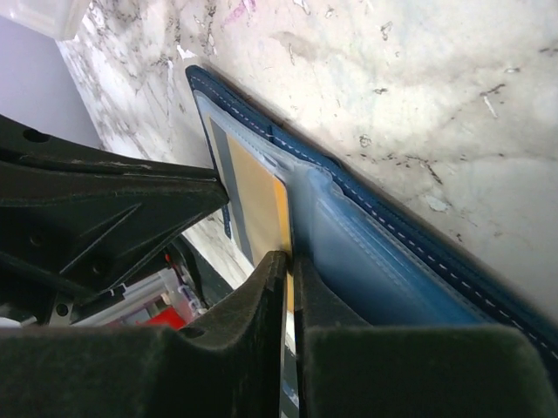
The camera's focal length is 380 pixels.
### Which object, the surface at (191,94) or the surface at (105,35), has more distance to the camera?
surface at (105,35)

### Which object, the surface at (287,154) or the surface at (237,154), has more distance to the camera?
surface at (237,154)

### Which object, the surface at (375,205) or the surface at (432,73), has more distance to the camera?
surface at (375,205)

### From the camera, how far is the surface at (384,394)? Give it in millimeters. Roughly is fine. Digits only.
30

### Please compute the straight-line distance between the surface at (384,394) and the surface at (237,154). Give it in millimeters. Roughly is fine. Digits only.
122

